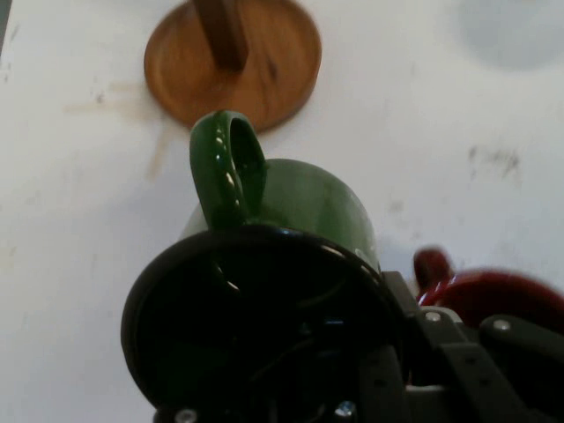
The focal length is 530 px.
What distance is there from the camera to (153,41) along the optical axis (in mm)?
459

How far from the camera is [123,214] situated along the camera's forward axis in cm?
41.6

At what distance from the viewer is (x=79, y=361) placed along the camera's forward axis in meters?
0.375

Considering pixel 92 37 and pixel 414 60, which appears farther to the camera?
pixel 92 37

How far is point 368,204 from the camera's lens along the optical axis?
0.390 m

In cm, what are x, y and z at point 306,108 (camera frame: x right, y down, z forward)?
(1.9, -8.3, 43.1)

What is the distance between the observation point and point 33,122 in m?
0.466

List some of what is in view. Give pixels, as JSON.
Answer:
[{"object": "red mug", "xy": [488, 296]}]

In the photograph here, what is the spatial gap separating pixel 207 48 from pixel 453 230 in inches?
9.92

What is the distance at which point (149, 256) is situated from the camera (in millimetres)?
399

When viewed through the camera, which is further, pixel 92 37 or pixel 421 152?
pixel 92 37

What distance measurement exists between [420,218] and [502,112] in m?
0.108

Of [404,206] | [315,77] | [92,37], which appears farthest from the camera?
[92,37]

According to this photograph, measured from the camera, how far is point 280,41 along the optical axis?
0.449 metres

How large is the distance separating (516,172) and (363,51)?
0.158 metres

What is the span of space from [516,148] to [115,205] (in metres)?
0.306

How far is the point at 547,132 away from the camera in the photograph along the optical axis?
0.393 metres

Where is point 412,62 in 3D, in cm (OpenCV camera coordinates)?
(10.6, -12.1, 43.6)
